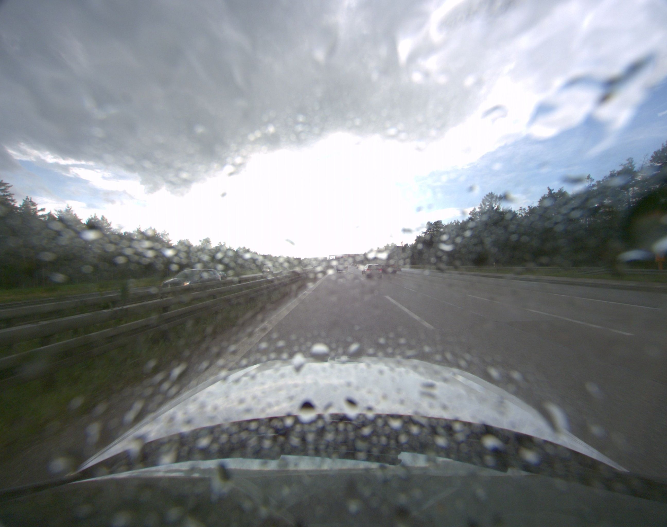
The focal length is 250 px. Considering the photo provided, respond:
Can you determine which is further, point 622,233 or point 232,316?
point 622,233

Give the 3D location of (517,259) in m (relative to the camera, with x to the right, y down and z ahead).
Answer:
(31.96, -0.39, 44.55)

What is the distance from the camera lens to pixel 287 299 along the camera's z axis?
10.5 metres

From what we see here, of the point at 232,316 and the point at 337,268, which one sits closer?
the point at 232,316

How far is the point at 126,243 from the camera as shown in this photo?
5606cm

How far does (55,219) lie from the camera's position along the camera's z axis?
42.5 metres

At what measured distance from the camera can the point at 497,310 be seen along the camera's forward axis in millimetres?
7327

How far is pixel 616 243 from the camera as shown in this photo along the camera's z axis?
3791cm

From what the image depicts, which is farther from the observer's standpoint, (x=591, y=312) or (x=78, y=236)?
(x=78, y=236)

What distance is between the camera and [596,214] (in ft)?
104

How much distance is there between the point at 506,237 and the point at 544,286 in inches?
1587

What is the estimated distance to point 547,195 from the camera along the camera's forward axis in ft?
150

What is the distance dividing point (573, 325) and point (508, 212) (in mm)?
52324

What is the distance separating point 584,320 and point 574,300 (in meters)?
3.88

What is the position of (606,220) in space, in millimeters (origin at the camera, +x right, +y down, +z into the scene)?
(32708, -5002, 30406)

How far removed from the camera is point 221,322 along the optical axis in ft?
19.2

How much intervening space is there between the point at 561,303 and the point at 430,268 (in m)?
58.8

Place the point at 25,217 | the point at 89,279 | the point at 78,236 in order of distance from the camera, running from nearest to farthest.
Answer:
1. the point at 25,217
2. the point at 78,236
3. the point at 89,279

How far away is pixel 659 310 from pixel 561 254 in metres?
43.0

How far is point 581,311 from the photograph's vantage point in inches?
270

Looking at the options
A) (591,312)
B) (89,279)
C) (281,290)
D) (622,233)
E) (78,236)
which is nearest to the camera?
(591,312)

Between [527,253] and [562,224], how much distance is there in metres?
8.44

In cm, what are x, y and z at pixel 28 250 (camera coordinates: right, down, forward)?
(-4721, -171, 3805)
